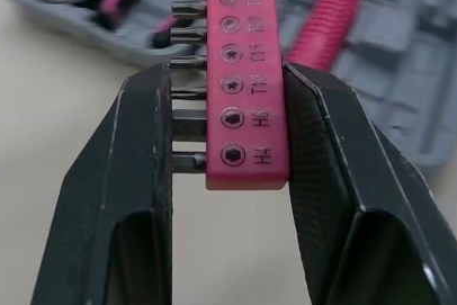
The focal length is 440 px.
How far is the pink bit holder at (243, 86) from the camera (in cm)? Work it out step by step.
True size ≈ 1.6 cm
Endpoints: (207, 86), (283, 86)
Size in pixels = 283 − 207 = 76 px
Depth = focal length × true size / size in pixels = 440 × 1.6 / 76 = 9.3 cm
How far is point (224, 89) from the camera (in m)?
0.090
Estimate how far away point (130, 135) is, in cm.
6.7
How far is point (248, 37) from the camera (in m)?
0.098
